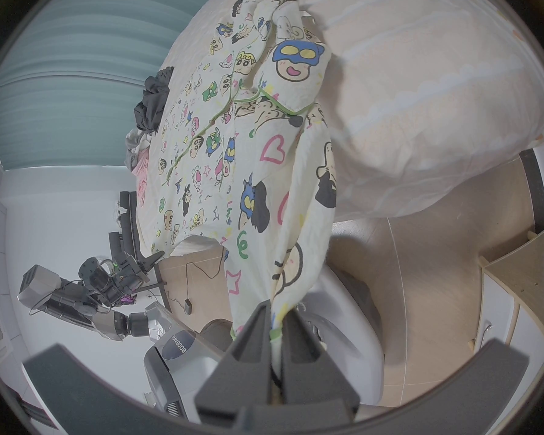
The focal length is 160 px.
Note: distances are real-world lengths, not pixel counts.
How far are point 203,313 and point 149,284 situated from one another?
1486 mm

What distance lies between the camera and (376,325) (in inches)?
14.08

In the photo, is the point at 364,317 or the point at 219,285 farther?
the point at 219,285

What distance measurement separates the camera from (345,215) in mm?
230

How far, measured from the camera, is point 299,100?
0.10m

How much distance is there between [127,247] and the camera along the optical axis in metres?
1.76

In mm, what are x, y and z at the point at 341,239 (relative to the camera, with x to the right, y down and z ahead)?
(253, 79, 543)

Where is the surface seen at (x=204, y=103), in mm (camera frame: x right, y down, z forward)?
(-137, -230, 262)

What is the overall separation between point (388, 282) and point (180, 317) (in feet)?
7.96

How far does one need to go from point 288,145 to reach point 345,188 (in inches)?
3.90

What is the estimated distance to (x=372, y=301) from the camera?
0.42m

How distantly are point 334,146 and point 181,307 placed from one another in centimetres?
233.8

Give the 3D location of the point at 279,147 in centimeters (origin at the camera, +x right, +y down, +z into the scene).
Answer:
(0.5, -4.7, 10.1)

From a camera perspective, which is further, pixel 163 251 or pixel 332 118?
pixel 163 251

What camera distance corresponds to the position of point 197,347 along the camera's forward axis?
205mm

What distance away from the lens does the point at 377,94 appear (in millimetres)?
107

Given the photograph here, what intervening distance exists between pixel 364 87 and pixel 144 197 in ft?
3.38

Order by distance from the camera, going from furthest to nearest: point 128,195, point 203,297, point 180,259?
point 128,195 → point 180,259 → point 203,297

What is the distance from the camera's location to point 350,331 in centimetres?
28.7

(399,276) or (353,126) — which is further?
(399,276)

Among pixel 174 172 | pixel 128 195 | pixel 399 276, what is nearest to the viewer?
pixel 174 172

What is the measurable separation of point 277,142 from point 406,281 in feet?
1.93

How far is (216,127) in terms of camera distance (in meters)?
0.23
